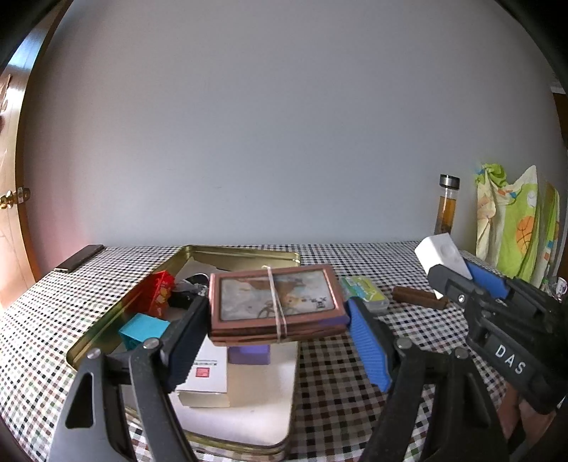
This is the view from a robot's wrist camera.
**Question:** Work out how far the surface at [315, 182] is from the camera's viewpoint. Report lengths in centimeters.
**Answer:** About 48.8 cm

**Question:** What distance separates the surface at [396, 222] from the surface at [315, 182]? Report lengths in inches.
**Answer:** About 9.4 in

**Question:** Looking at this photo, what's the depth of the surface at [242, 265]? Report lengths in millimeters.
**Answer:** About 342 mm

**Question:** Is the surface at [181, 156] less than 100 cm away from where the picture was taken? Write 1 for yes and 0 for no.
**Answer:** 1

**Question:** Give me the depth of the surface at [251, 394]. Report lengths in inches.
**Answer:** About 5.7 in

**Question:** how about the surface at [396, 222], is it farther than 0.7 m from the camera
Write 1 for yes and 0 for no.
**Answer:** 0

